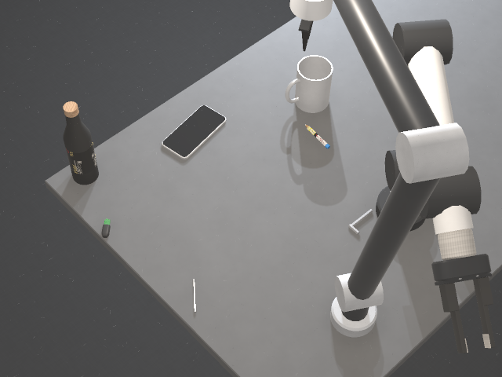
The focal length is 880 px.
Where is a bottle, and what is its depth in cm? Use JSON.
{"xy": [79, 147], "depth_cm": 188.7}
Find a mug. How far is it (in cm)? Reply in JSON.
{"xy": [311, 89], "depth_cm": 206.8}
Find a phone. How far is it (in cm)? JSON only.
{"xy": [194, 132], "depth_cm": 208.0}
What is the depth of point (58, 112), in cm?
334.9
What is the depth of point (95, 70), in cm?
348.5
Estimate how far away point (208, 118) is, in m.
2.106
